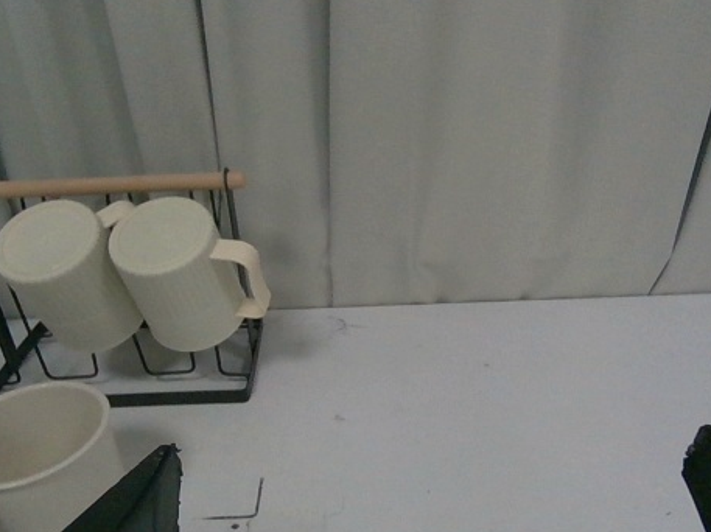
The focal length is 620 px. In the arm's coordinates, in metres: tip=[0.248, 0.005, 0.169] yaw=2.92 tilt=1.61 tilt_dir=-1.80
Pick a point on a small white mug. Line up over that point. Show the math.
Small white mug: at (35, 453)
Spot straight below the gripper: below the image
Gap right in the image ~ -0.226 m
Gap up in the image ~ 0.236 m
Image right, in the arm's axes = (cos(yaw), sin(yaw)) = (cos(2.92), sin(2.92)) = (-0.976, 0.220)
Image up, in the arm's axes = (-sin(yaw), cos(yaw)) = (-0.220, -0.976)
Move = gap right * image right + gap up * image up = -0.226 * (-0.976, 0.220) + 0.236 * (-0.220, -0.976) = (0.169, -0.280) m
Goal = tip + move = (0.248, 0.005) + (0.169, -0.280) = (0.417, -0.275) m
Distance to move = sqrt(0.169**2 + (-0.280)**2) = 0.327 m
Already lined up (within 0.02 m)? 0.327 >= 0.02, so no
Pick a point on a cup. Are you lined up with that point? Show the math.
Cup: at (173, 259)
Spot straight below the gripper: below the image
Gap right in the image ~ -0.136 m
Gap up in the image ~ 0.309 m
Image right, in the arm's axes = (cos(yaw), sin(yaw)) = (cos(2.92), sin(2.92)) = (-0.976, 0.220)
Image up, in the arm's axes = (-sin(yaw), cos(yaw)) = (-0.220, -0.976)
Move = gap right * image right + gap up * image up = -0.136 * (-0.976, 0.220) + 0.309 * (-0.220, -0.976) = (0.065, -0.332) m
Goal = tip + move = (0.248, 0.005) + (0.065, -0.332) = (0.313, -0.327) m
Distance to move = sqrt(0.065**2 + (-0.332)**2) = 0.338 m
Lined up (within 0.02 m)? 0.338 >= 0.02, so no
